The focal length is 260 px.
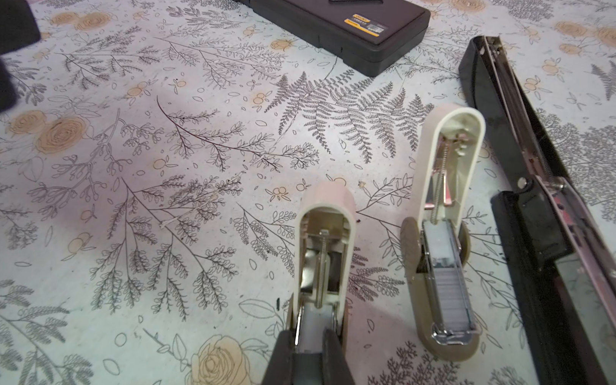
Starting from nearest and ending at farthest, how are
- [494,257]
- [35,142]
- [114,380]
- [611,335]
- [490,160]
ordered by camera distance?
1. [611,335]
2. [114,380]
3. [494,257]
4. [490,160]
5. [35,142]

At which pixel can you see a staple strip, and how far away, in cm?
(450, 294), 12.2 cm

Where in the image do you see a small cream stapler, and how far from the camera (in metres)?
(325, 231), 0.097 metres

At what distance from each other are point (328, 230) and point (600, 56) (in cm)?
33.7

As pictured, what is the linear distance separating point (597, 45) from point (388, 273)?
31.9 cm

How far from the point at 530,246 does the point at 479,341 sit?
5.7 centimetres

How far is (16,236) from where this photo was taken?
165 mm

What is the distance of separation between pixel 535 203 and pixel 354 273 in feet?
0.344

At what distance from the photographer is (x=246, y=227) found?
163mm

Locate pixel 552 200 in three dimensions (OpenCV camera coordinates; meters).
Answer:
(0.126, 0.004, 0.132)

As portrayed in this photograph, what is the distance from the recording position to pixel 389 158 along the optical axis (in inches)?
7.45

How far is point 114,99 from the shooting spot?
233 mm

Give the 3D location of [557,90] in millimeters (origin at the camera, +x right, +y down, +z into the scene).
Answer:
(215, -82, 223)

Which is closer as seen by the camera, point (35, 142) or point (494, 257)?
point (494, 257)

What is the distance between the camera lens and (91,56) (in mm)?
270

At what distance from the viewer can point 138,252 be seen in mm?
156

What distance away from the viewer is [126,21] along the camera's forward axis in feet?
1.008

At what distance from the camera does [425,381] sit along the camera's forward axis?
0.119 m

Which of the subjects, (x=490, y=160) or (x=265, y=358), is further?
(x=490, y=160)
